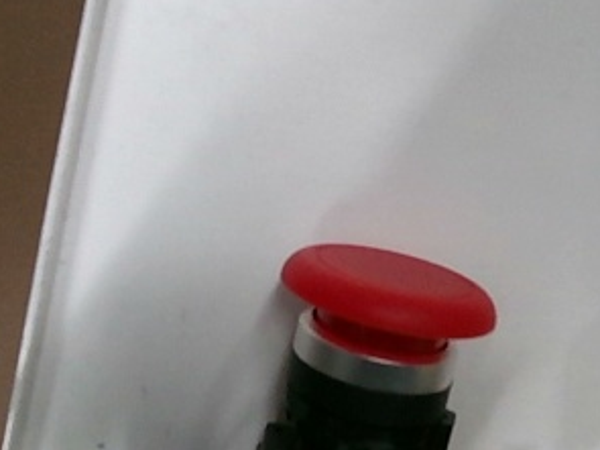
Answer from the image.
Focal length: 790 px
**The button at (365, 406) nearer to the lens than pixel (546, 62)? Yes or no?**
yes

**Taking depth into account, what's the distance between pixel (186, 257) and the button at (365, 406), in centimetres? Round it. Say it as you would aloud.**
five centimetres

**From pixel (556, 102), how far is pixel (348, 172), in centimetres? Round it. Say it as you would aloud.**
five centimetres

**From where this photo was taken, how far away is pixel (186, 257), in centimetres? Round it. Say it as you would aloud.**
sixteen centimetres

**Could you tell me how far apart pixel (245, 88) and pixel (568, 426) really are, in centimetres? Round it. Say it as you would aloud.**
ten centimetres

**How far does the camera sit from pixel (348, 172), in centimetres? Round it. Say it as you would aloud.**
sixteen centimetres

